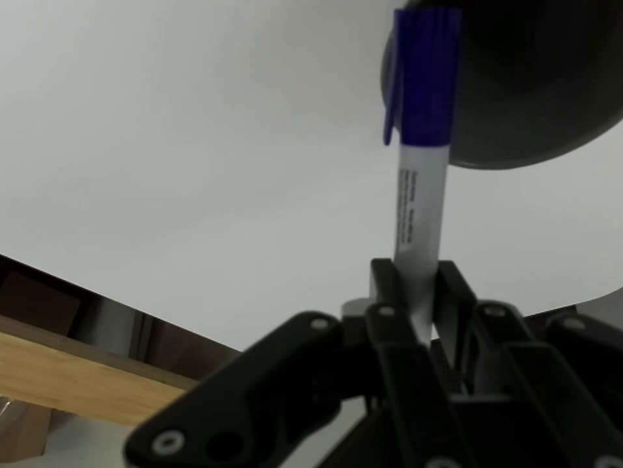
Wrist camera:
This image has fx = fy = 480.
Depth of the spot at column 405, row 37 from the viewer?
Its depth is about 129 mm.
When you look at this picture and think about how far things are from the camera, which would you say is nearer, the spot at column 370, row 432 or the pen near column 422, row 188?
The closer one is the spot at column 370, row 432.
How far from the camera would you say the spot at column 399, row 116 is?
The spot at column 399, row 116 sits about 142 mm away.
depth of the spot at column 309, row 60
Roughly 300 mm.
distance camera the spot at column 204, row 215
Close to 447 mm.
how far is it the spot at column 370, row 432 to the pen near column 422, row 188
Around 78 mm, point to point.
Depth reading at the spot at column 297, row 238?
About 467 mm.
